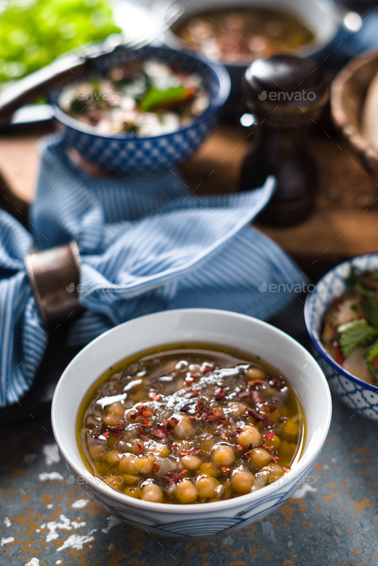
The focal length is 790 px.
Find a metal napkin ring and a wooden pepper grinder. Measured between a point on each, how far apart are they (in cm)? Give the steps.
Metal napkin ring: pixel (55, 282), depth ≈ 48.1 cm
Wooden pepper grinder: pixel (284, 134), depth ≈ 52.7 cm
Offset in the image plane ≈ 17.5 cm
Depth offset = 52.7 - 48.1 = 4.6 cm
Straight-line distance = √(offset in the image plane² + depth offset²) = √(17.5² + 4.6²) = 18.1 cm
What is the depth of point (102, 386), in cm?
42.8
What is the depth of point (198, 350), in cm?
44.8
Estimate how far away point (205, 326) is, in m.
0.446
